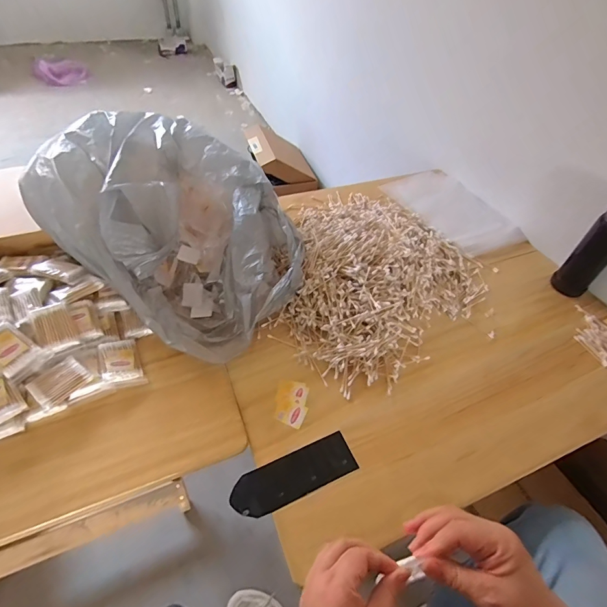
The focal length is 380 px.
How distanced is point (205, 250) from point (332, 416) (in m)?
0.389

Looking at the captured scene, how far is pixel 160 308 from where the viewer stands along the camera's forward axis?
0.623 meters

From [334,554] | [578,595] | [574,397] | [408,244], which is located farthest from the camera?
[408,244]

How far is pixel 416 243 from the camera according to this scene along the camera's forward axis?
31.18 inches

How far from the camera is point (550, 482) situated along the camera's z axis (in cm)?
68.0

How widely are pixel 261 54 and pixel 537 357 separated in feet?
6.638

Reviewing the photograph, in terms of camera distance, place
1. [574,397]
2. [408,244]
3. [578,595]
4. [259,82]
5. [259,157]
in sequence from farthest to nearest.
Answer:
[259,82] > [259,157] > [408,244] > [574,397] > [578,595]

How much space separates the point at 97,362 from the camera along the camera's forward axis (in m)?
0.603

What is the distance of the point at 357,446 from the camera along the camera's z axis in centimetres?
56.3

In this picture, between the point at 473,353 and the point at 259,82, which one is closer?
the point at 473,353

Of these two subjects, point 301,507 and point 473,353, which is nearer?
point 301,507

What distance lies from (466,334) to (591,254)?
287 mm

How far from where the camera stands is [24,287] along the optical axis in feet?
2.162

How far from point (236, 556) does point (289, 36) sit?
2.037 meters

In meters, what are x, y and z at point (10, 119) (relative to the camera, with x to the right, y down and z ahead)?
(-1.553, -0.976, 2.012)

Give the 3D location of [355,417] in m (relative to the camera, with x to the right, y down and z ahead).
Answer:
(0.081, 0.179, 0.593)

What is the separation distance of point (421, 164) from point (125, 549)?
1.475 meters

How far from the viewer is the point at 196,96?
230.6cm

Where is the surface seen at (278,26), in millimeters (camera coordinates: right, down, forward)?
(-118, -1313, 1800)

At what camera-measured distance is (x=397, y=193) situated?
1.028 m

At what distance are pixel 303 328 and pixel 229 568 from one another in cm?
63.0

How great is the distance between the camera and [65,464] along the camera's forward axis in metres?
0.526
